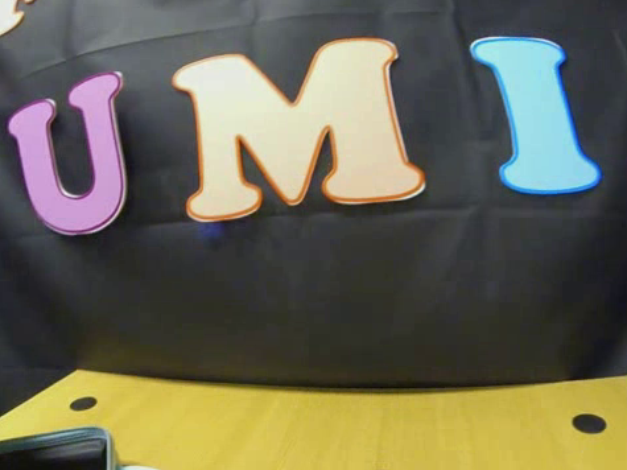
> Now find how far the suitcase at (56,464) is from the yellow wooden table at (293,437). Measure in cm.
around 35.6 cm
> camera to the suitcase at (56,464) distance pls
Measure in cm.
around 41.8 cm
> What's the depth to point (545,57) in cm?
around 60.7 cm
